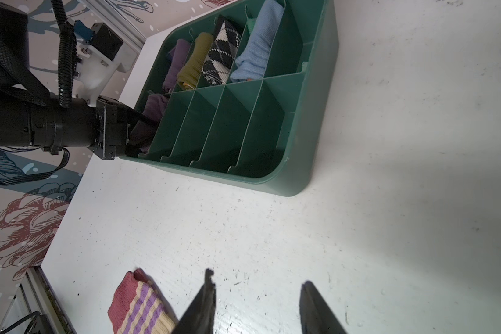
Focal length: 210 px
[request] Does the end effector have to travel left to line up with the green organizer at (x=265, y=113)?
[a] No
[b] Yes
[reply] [a] No
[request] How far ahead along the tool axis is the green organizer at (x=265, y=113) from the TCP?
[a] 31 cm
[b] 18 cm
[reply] [b] 18 cm
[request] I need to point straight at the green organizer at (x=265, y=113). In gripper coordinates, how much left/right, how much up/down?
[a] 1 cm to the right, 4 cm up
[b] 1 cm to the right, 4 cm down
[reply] [a] 1 cm to the right, 4 cm up
